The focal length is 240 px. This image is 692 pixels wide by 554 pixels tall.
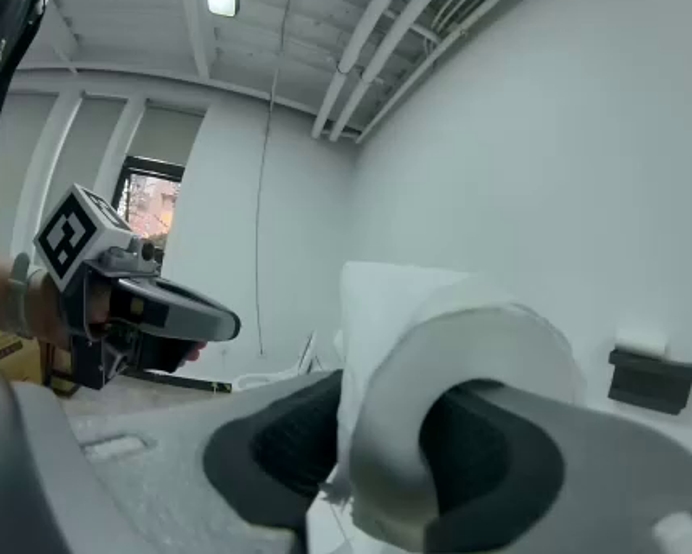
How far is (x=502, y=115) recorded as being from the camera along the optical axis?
2.272ft

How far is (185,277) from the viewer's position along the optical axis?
199.1 centimetres

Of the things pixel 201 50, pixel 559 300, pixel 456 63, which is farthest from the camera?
pixel 201 50

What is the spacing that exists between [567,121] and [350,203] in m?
2.017

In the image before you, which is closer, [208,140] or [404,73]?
[404,73]

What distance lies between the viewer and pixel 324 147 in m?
2.382

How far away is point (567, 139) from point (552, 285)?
0.434 m

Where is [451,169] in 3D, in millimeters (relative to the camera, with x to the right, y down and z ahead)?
(472, -482, 968)

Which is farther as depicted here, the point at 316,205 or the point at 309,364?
the point at 316,205

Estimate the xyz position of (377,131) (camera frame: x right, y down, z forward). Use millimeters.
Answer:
(266, -1337, 1988)

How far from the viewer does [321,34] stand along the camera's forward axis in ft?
4.578

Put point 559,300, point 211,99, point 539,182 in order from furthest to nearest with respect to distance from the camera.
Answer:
point 211,99
point 539,182
point 559,300

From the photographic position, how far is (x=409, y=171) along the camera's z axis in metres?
1.330

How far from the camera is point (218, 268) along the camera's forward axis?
2.073m

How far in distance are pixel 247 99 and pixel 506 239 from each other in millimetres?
2829

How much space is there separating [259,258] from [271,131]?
1.326 metres

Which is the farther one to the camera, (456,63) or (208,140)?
(208,140)

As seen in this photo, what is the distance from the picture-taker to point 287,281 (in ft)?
7.303

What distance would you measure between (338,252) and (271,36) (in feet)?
6.727

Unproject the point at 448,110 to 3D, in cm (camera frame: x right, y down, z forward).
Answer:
(52.0, -86.9, 102.6)

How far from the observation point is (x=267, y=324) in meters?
2.161

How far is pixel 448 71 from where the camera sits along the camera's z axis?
104.7 cm

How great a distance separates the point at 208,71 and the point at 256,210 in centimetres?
149.0
